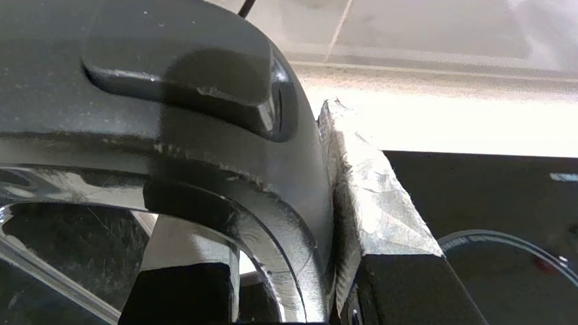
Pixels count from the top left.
**Does the point at (158, 302) fall at a range of less than 0.061 metres from the camera?**
no

**Check whether the distance from the camera to the point at (385, 177) is below 0.04 metres.**
no

**Depth reading at the point at (544, 24)?**
0.391 metres

**The point at (555, 289): more than 1 metre from the lens or not?**
no

**Out of the point at (558, 24) and the point at (561, 187), which is closer in?**
the point at (558, 24)

**From the camera, how far is the point at (555, 260)?**
0.417 metres

